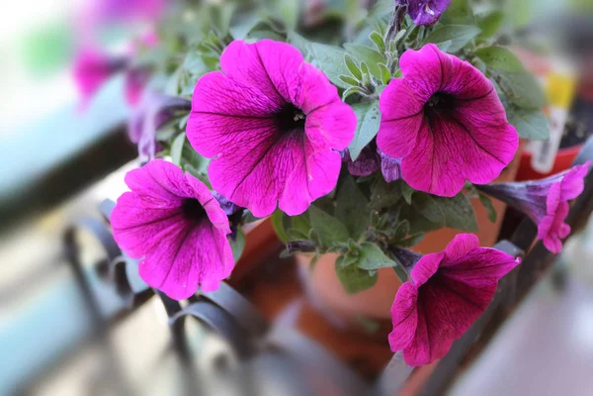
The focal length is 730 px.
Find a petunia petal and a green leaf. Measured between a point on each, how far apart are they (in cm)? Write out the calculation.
Petunia petal: at (188, 260), depth: about 28.9 cm
Green leaf: at (512, 77), depth: about 33.0 cm
Difference in the image plane: about 16.1 cm
Depth difference = 33.0 - 28.9 = 4.1 cm
Total distance = sqrt(difference in the image plane^2 + depth difference^2) = sqrt(16.1^2 + 4.1^2) = 16.6 cm
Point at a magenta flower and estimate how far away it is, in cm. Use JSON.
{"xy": [270, 129], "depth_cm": 28.1}
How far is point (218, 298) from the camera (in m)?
0.33
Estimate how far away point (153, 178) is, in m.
0.28
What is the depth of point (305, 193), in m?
0.26
